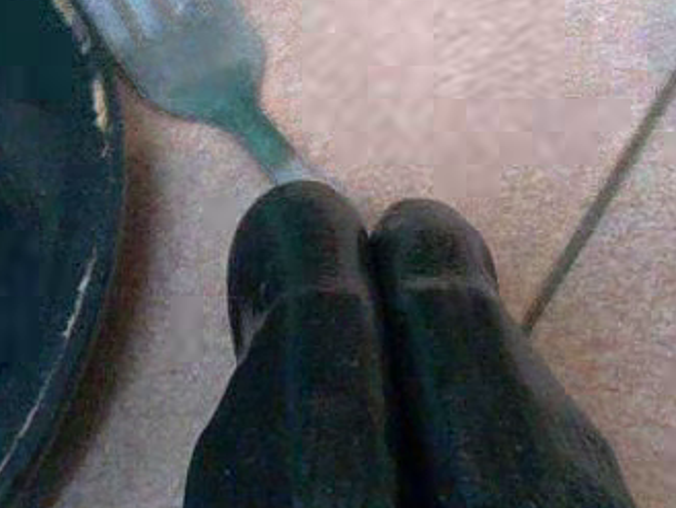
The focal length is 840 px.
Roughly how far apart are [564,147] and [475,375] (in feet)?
0.221

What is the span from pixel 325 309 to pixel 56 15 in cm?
7.8

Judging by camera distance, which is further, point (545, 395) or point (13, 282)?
point (13, 282)

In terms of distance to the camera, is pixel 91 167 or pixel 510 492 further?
pixel 91 167

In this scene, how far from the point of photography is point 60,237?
0.106m

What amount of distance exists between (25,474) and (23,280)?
25 mm

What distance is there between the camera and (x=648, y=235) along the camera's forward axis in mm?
117

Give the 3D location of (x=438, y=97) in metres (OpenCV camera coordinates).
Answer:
(0.016, -0.025, 0.130)

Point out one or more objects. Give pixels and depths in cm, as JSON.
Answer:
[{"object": "counter", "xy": [508, 13], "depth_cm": 13.7}]

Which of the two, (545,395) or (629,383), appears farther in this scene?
(629,383)

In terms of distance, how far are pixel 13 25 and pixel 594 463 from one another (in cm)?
10.5

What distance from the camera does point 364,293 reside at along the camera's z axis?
0.079 m

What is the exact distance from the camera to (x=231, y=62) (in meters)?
0.136

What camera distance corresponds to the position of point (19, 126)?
4.54 inches

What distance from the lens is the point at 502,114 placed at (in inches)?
5.04

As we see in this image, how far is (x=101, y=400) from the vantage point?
0.112 meters

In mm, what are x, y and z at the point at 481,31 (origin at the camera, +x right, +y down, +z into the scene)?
(24, -37, 136)

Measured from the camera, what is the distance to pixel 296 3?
0.142m
